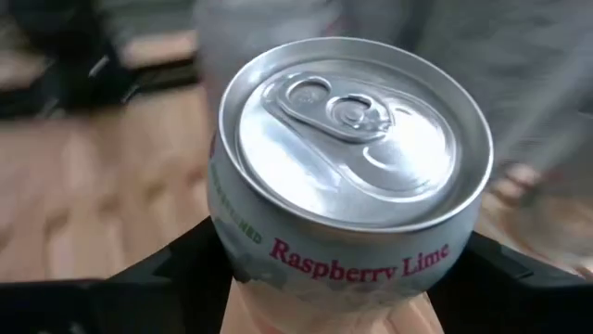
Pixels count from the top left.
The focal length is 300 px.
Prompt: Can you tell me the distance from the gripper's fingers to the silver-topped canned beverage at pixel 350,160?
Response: 5.4 cm

